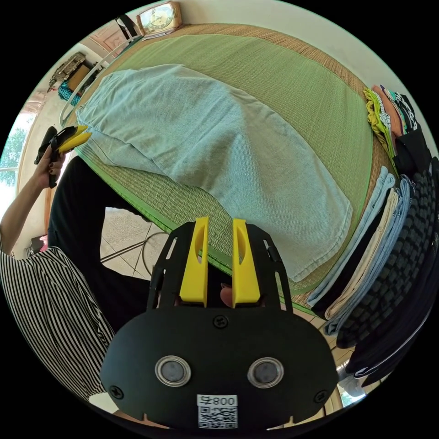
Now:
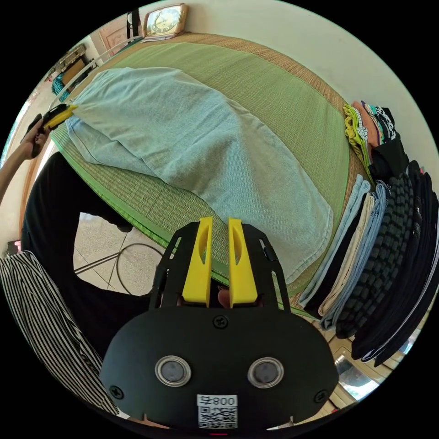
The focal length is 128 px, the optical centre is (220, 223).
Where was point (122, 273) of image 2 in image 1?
[147, 259]
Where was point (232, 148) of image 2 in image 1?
[235, 143]
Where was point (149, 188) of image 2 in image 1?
[162, 185]
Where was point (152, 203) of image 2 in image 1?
[165, 200]
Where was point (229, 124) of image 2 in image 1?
[233, 116]
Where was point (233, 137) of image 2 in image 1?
[235, 131]
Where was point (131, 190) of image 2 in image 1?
[146, 188]
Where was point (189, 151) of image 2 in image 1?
[194, 149]
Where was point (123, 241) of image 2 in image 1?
[148, 230]
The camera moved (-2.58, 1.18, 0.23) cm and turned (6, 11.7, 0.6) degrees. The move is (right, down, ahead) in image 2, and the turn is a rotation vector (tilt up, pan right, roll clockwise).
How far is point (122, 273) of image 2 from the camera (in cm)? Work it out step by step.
Same point in image 1: (147, 259)
Lens distortion: too large to triangulate
Depth ≈ 71.1 cm
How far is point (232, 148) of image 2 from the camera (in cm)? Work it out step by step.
Same point in image 1: (235, 143)
Lens distortion: too large to triangulate
Depth ≈ 14.8 cm
